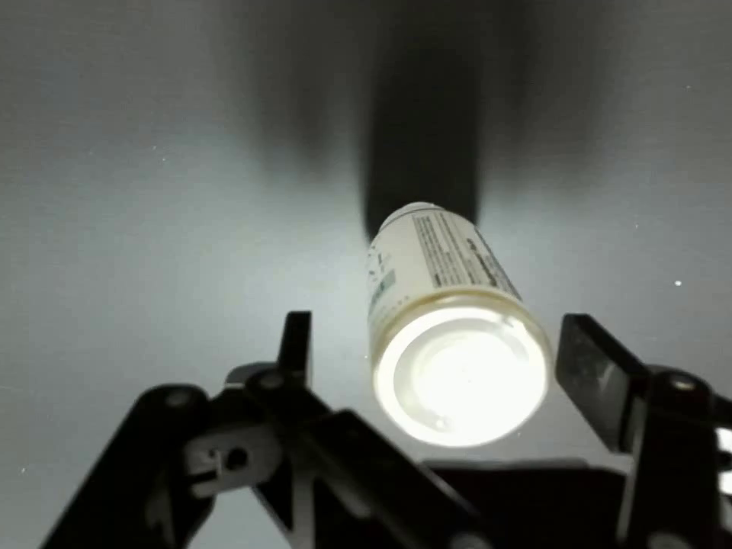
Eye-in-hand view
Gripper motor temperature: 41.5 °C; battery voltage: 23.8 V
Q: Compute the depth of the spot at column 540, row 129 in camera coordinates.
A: 23.6 cm.
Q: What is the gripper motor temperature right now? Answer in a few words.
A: 41.5 °C
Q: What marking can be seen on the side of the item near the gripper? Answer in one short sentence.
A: It has lines of small dark print on a pale label.
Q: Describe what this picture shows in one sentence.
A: A white bottle with a printed label is on a plain grey surface, with the black fingers of a gripper on either side of the near end.
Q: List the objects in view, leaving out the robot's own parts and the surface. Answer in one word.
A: Bottle
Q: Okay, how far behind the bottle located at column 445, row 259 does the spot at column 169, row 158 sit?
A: 6.5 cm.
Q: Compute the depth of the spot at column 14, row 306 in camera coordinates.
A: 26.0 cm.
